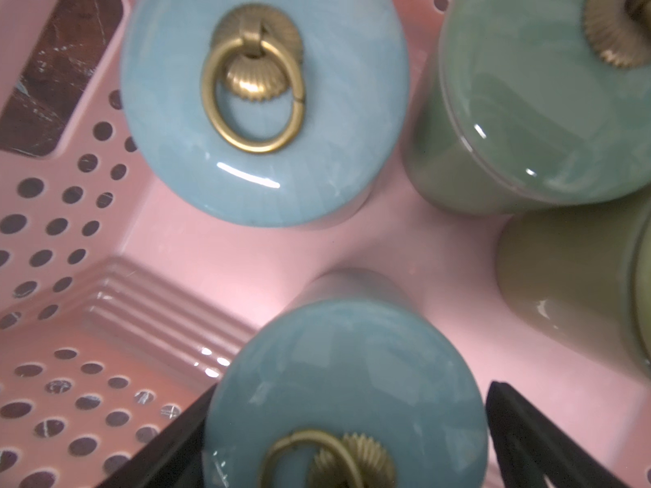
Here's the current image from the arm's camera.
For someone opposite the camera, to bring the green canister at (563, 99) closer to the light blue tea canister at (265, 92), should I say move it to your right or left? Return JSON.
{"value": "right"}

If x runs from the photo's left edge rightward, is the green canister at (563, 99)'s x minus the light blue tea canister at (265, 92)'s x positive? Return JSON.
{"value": "yes"}

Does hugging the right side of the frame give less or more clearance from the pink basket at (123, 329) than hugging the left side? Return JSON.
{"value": "more"}

